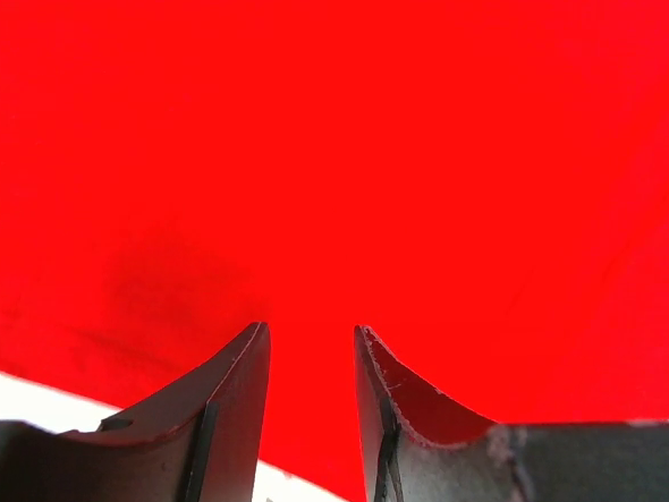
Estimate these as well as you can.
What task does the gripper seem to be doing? Possibly handling some fabric
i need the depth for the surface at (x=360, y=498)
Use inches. about 9 inches
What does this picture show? Two dark gripper fingers are held open in front of a bright red, cloth-like surface, with a white area showing at the lower left.
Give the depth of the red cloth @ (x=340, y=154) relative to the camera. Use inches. about 7 inches
